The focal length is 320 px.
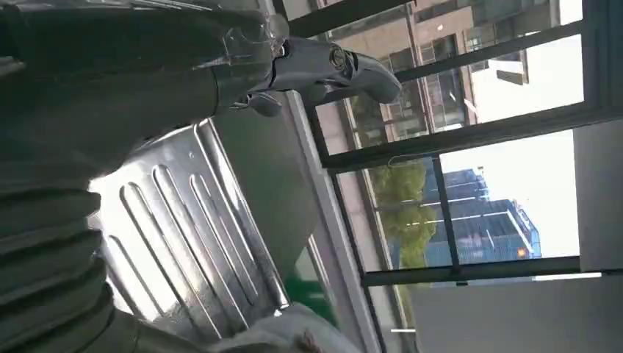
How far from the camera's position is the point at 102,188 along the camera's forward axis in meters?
0.260

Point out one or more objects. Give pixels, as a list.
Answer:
- ribbed steel pan [184,235]
